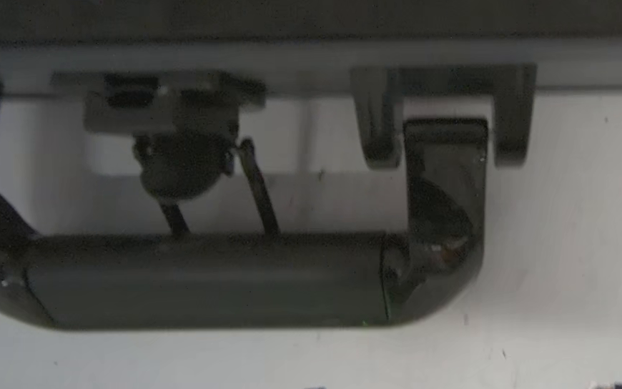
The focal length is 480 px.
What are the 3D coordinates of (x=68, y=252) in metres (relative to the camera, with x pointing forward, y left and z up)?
(0.146, 0.060, -0.012)

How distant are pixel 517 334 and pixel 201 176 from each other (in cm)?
9.7

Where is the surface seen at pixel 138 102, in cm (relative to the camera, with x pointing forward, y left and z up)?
(11.3, 3.6, 1.9)

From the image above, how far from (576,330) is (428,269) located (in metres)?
0.05

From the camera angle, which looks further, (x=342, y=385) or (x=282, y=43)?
(x=342, y=385)

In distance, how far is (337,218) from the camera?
0.15m

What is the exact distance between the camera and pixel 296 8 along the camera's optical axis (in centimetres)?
9.3

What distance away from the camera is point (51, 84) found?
0.12 metres

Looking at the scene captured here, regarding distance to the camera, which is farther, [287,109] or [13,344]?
[13,344]

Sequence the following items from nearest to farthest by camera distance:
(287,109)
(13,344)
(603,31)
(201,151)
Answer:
(603,31) → (201,151) → (287,109) → (13,344)

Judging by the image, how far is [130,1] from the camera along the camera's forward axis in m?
0.10

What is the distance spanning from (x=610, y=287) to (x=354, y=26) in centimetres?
10.4

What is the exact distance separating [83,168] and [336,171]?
7.9 cm

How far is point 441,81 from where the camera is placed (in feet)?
0.33

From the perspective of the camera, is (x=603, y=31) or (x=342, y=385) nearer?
(x=603, y=31)

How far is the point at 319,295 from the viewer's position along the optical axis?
129 millimetres

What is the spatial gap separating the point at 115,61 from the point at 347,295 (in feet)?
0.24

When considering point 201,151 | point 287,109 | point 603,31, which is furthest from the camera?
point 287,109

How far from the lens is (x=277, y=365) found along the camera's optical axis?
6.33 inches

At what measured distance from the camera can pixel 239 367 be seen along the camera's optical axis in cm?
16.4

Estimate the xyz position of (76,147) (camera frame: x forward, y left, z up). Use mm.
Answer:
(168, 70, 15)

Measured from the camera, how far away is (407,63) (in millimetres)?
94
